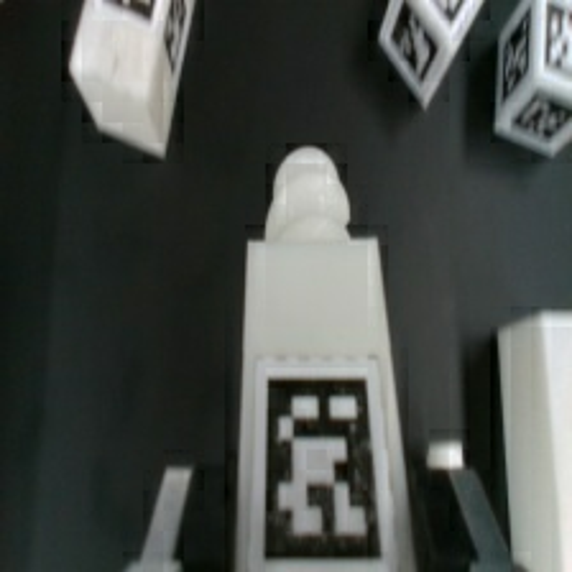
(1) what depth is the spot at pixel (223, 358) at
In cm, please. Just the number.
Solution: 17.2
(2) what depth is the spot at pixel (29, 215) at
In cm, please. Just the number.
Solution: 17.1
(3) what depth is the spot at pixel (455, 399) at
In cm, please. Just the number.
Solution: 17.9
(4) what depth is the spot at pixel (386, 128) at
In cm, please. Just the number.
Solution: 19.3
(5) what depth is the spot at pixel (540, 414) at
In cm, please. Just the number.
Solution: 15.6
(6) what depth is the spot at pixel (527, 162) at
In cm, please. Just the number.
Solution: 19.8
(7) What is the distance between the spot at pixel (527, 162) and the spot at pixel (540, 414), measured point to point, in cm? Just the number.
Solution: 7.7
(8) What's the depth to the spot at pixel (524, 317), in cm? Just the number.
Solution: 18.7
